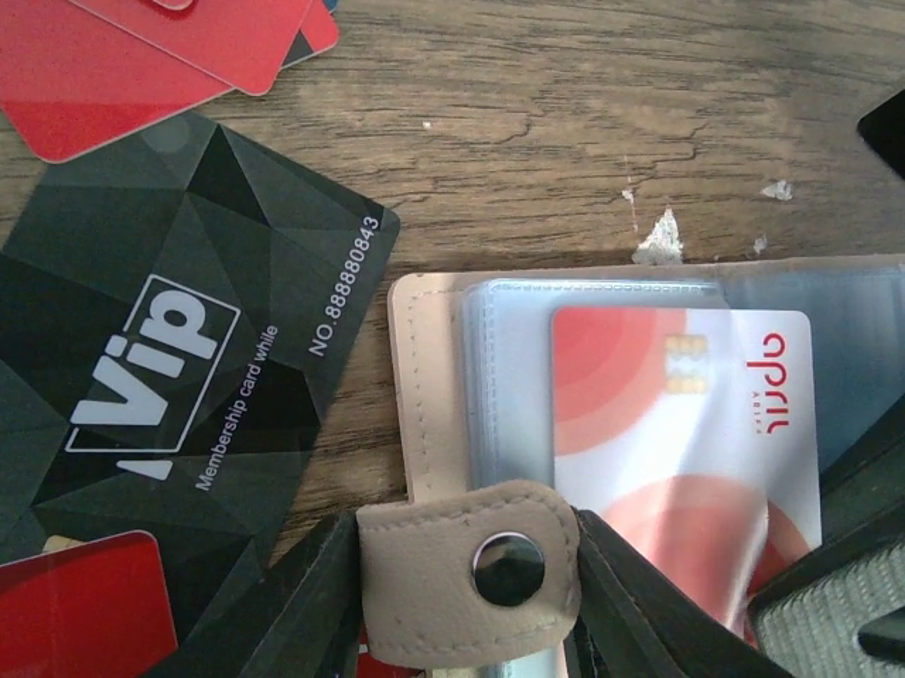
the white-and-red plastic card at (680, 424) left/right of gripper ... Right.
the black plastic VIP card at (170, 367) ahead of fingertips along the gripper's pointing direction ... 0.7 cm.
the black plastic VIP card at (170, 367) L/R of the jaws ... Left.
left-right and up-down from the gripper axis to the beige folding card holder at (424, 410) ... Left: 0.7 cm; up: 1.9 cm.
the white-and-red plastic card at (680, 424) up/down from approach axis (gripper frame) ... Up: 1.1 cm.
the white-and-red plastic card at (680, 424) observed depth ... 11.0 cm.
